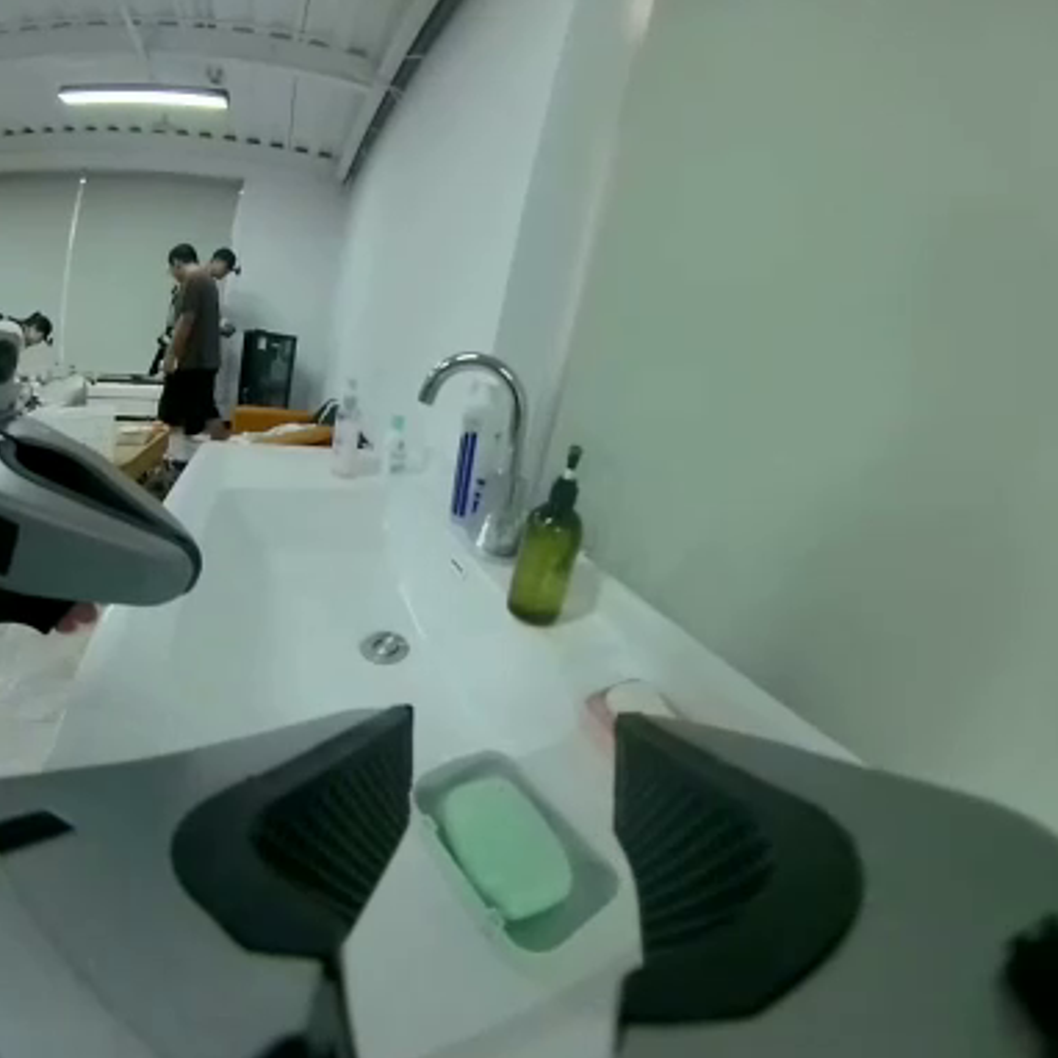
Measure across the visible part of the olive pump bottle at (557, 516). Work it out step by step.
Real span: about 18.0 cm
Endpoints: (531, 621), (576, 447)
Span in pixels = sqrt((576 - 531)^2 + (621 - 447)^2) = 180 px
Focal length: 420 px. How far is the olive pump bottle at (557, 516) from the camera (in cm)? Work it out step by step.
Depth = focal length * real span / span in pixels = 420 * 18.0 / 180 = 42.0 cm
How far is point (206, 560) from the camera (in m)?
0.45
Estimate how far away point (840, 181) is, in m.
0.36
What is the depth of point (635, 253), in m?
0.66
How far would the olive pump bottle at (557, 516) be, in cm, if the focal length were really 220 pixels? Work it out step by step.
Depth = focal length * real span / span in pixels = 220 * 18.0 / 180 = 22.0 cm
